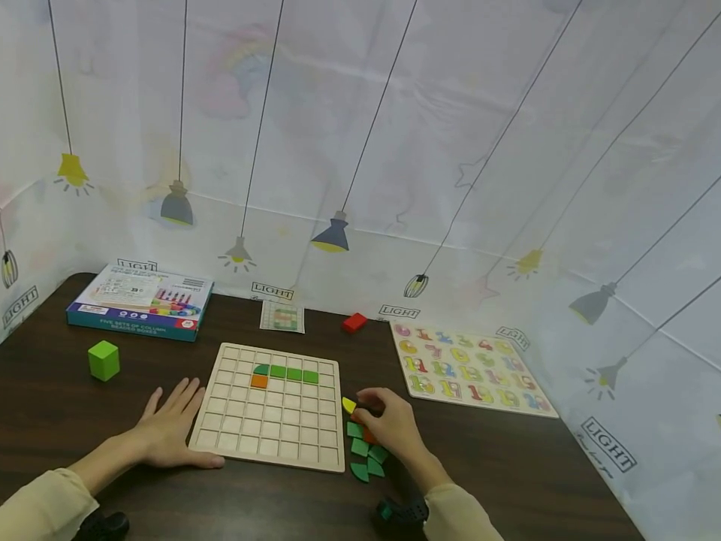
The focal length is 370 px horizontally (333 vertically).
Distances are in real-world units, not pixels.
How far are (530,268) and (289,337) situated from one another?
505mm

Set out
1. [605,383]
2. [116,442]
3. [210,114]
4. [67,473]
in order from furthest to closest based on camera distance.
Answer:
[605,383] > [210,114] > [116,442] > [67,473]

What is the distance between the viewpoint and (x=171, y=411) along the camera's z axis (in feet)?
1.66

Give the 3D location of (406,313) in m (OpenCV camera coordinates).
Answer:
(0.100, 0.109, 0.859)

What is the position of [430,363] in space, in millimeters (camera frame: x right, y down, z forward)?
(138, 209, 781)

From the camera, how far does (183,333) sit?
632mm

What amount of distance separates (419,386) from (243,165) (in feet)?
1.79

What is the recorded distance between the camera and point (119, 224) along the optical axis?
0.68 meters

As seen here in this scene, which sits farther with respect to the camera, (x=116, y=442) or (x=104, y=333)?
(x=104, y=333)

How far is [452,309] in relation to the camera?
33.69 inches

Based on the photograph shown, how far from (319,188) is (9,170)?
47.3 cm

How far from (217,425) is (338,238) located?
16.08 inches

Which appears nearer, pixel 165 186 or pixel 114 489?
pixel 114 489

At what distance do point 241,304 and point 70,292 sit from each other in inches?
13.56

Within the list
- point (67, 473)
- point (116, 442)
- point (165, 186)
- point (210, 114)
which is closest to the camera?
point (67, 473)

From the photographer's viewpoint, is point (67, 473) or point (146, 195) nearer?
point (67, 473)

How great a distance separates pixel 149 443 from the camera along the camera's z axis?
412mm

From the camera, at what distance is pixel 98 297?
24.85 inches

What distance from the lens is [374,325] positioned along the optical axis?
2.773 ft

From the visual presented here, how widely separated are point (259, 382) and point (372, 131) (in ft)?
1.62

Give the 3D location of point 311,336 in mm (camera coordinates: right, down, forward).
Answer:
(-101, 152, 756)

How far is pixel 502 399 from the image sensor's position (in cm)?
75.2

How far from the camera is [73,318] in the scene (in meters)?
0.59
